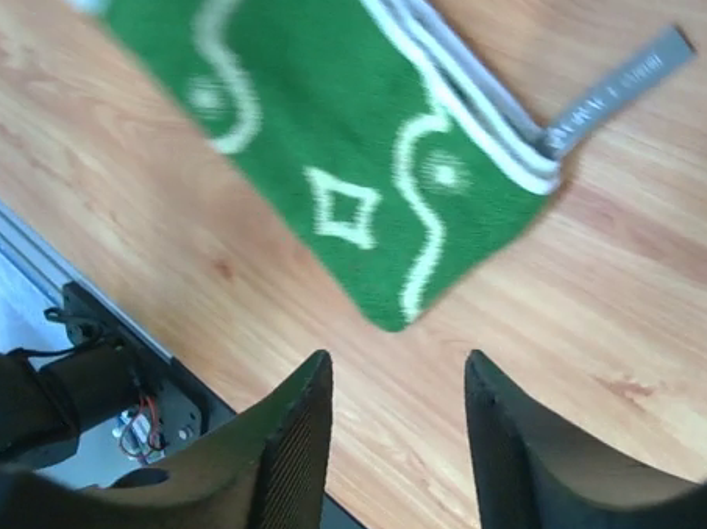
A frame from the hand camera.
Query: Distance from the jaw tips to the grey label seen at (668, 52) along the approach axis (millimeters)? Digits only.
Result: 103
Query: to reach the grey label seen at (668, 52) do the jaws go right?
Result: Yes
